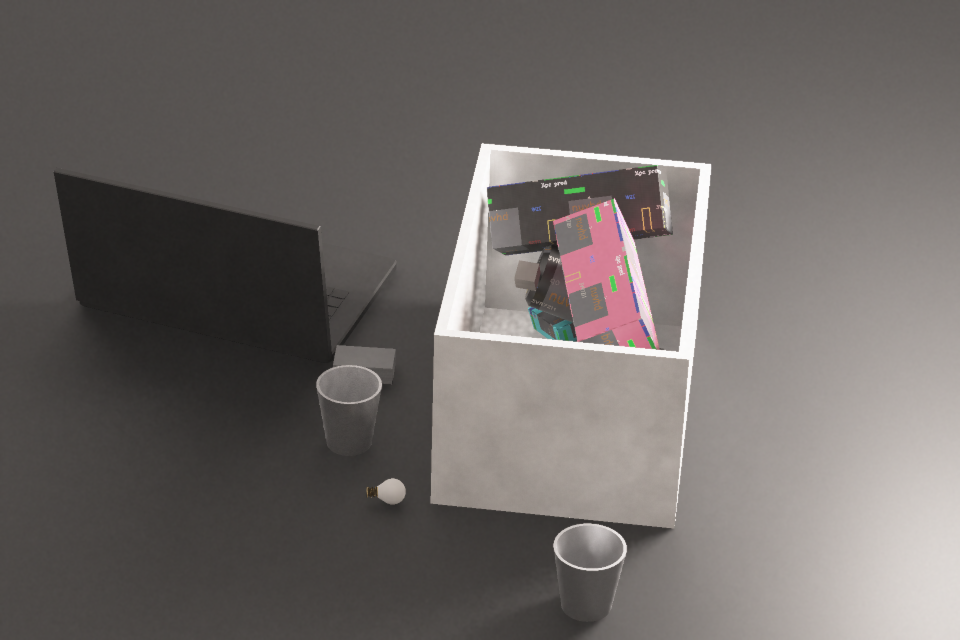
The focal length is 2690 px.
The distance from the camera to the box seen at (562, 197) is 295 cm.
The bulb seen at (388, 491) lies at roughly 284 cm from the camera.
The image puts pixel (607, 518) at a depth of 284 cm.
As the crow flies, pixel (623, 402) to the block seen at (527, 275) is 23 cm.
